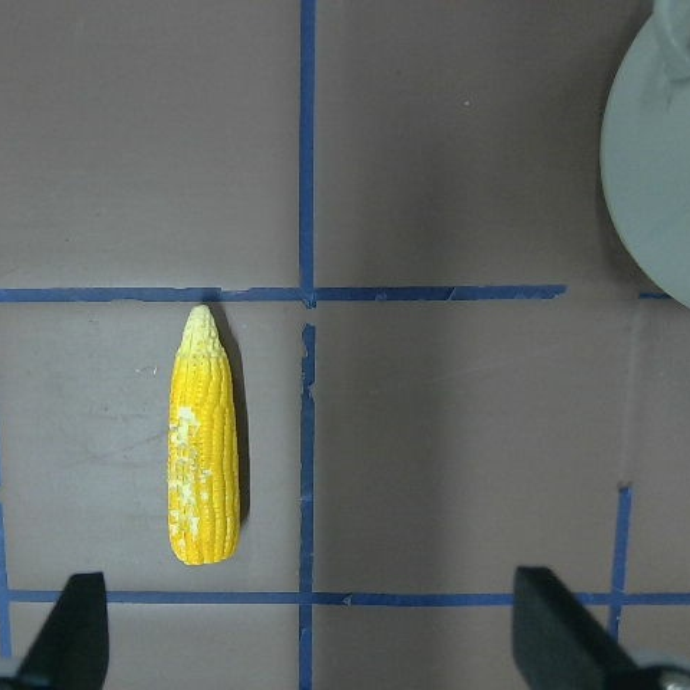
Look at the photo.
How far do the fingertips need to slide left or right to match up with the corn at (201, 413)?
49 mm to the left
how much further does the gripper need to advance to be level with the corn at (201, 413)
293 mm
